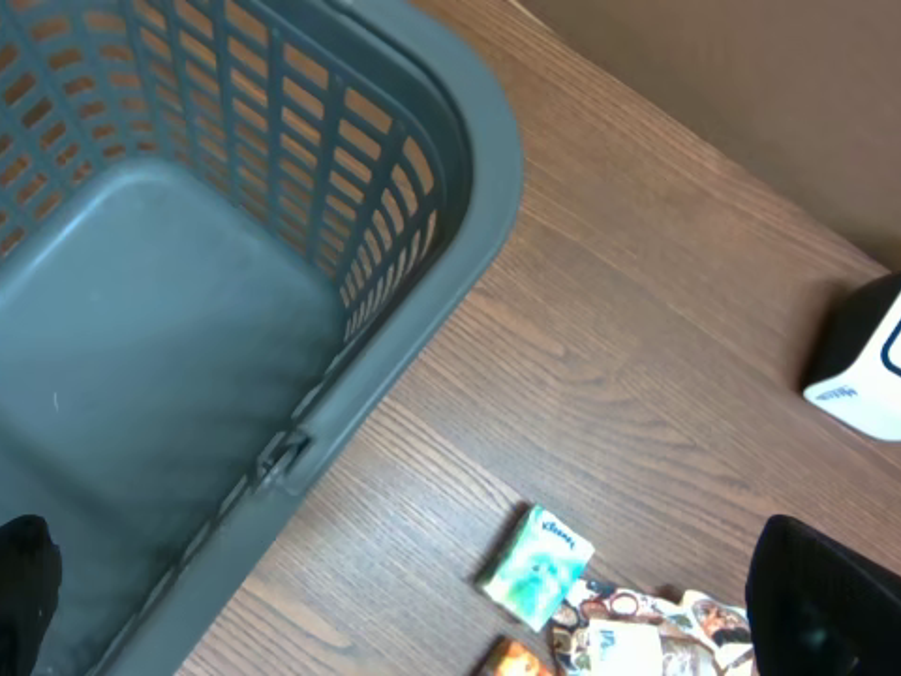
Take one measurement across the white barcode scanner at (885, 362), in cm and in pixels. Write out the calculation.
Physical size ≈ 13.5 cm
Endpoints: (885, 276), (885, 440)
Size in pixels = 440 − 276 = 164 px
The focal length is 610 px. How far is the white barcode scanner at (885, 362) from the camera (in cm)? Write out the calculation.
Distance = focal length × physical size ÷ size in pixels = 610 × 13.5 ÷ 164 = 50.2 cm
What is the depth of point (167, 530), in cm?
43.6
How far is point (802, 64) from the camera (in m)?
0.479
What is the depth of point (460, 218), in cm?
20.8
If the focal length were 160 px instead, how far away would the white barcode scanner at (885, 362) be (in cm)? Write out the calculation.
Distance = focal length × physical size ÷ size in pixels = 160 × 13.5 ÷ 164 = 13.2 cm
